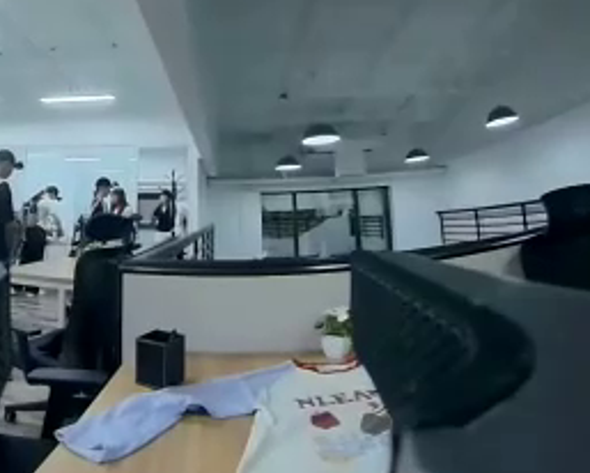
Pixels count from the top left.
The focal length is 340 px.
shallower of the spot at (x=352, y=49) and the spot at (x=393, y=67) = The spot at (x=352, y=49)
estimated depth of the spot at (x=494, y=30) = 4.66 m
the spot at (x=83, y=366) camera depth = 1.38 m
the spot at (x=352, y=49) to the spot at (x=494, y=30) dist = 2.29 m
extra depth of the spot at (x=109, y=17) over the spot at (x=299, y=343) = 2.05 m
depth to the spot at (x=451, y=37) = 4.72 m
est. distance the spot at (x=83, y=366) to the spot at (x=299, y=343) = 0.93 m
